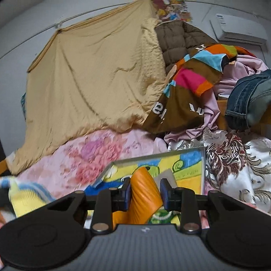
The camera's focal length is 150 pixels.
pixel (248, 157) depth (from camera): 25.5 cm
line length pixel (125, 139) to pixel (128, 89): 39.4 cm
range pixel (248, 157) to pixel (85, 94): 97.6 cm
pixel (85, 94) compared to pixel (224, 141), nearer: pixel (224, 141)
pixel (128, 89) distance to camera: 99.0 cm
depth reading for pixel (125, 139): 75.8 cm
